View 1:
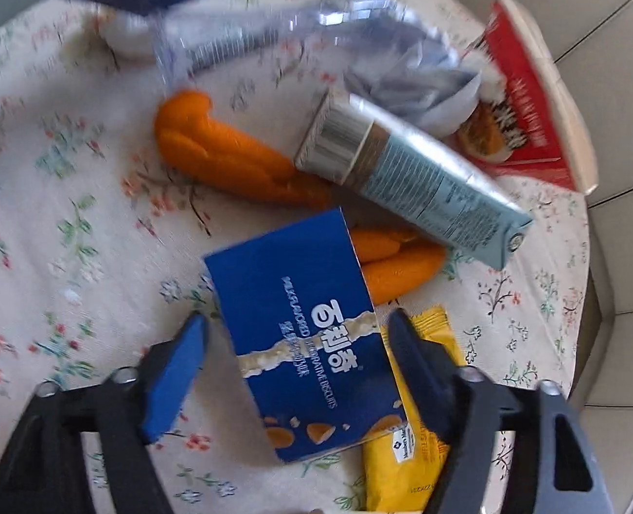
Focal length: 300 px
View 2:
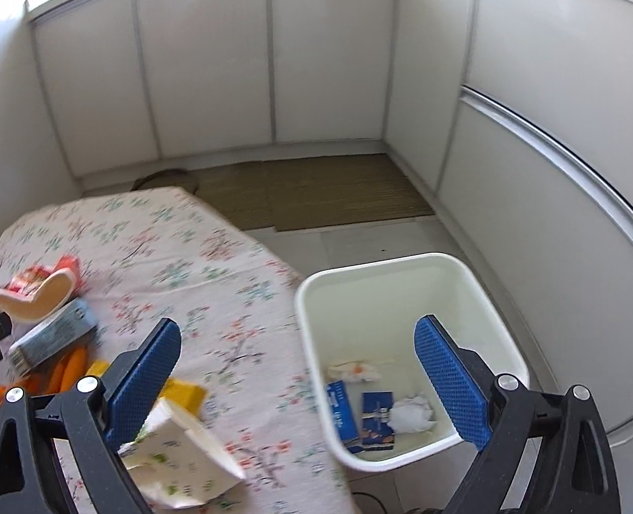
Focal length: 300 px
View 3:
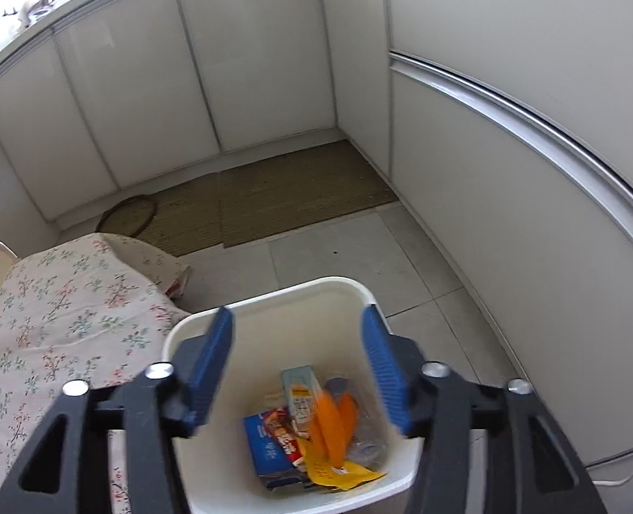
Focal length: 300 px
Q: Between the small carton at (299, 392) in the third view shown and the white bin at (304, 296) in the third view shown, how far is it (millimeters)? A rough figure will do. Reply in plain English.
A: roughly 160 millimeters
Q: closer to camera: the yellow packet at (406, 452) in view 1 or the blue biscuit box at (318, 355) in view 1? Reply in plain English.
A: The blue biscuit box, by the look of it.
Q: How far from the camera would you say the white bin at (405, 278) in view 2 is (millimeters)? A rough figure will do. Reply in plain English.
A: It's 372 millimeters away.
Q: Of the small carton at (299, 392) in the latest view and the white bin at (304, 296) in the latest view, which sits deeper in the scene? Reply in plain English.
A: It would be the small carton.
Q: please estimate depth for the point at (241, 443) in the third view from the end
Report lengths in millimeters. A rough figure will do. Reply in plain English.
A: The camera is 116 millimeters from the point at (241, 443) in the third view from the end.
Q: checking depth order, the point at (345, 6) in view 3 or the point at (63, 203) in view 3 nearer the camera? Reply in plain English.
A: The point at (345, 6) in view 3.
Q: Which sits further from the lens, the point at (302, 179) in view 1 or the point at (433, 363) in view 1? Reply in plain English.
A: The point at (302, 179) in view 1, I'd say.
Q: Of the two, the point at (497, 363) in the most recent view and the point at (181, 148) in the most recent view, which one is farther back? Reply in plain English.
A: Farther: the point at (181, 148) in the most recent view
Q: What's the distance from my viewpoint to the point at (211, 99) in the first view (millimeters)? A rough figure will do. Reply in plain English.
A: Roughly 142 millimeters from the viewpoint.
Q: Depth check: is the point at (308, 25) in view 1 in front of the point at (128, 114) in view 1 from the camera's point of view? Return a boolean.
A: false
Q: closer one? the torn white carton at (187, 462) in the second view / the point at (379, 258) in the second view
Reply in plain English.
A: The torn white carton at (187, 462) in the second view is in front.
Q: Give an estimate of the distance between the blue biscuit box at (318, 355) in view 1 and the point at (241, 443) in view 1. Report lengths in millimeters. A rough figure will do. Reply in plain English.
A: Looks like 62 millimeters.
